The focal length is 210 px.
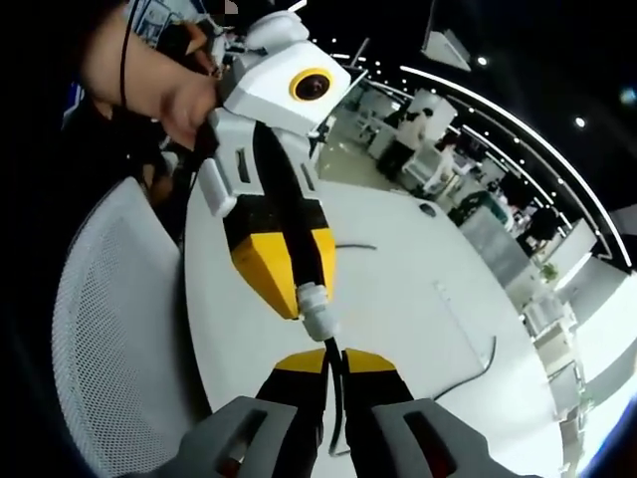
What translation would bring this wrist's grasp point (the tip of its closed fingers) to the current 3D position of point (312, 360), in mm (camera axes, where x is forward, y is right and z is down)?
(-38, -11, -9)

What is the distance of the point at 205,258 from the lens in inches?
12.63

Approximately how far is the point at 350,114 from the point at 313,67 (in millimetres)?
5254

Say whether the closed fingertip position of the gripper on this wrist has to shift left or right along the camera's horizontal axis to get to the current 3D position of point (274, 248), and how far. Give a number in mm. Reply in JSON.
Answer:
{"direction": "left", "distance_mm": 31}

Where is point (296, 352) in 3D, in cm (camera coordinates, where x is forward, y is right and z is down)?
(28.2, -4.6, 15.4)

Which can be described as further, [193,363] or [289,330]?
[289,330]

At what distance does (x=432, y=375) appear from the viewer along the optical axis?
33.0 cm

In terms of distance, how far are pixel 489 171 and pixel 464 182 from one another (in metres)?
0.775

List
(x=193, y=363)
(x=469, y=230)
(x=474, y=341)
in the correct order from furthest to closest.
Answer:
1. (x=469, y=230)
2. (x=474, y=341)
3. (x=193, y=363)

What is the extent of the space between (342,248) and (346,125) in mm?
4763

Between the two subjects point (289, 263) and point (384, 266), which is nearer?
point (289, 263)

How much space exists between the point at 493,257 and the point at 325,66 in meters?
1.180

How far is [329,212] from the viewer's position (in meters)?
0.566

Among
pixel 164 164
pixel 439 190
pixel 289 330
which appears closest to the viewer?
pixel 289 330

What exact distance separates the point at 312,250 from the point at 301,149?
3.16 inches

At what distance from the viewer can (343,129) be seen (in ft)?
14.113

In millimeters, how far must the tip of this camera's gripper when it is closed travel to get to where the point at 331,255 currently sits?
58

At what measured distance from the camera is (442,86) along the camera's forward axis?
3.514m

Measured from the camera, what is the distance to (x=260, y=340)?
0.895ft

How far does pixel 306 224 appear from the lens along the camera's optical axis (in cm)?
12.8

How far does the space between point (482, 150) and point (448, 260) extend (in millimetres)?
3183

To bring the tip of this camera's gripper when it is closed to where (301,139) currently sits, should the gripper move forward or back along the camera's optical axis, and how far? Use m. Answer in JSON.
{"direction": "forward", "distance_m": 0.027}

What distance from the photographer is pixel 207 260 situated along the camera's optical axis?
1.049 ft

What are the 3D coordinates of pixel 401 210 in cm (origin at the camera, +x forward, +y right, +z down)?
(79.4, 29.3, -14.7)

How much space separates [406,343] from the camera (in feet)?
1.205

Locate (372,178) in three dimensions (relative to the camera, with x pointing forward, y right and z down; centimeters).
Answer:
(305.3, 68.8, -105.0)
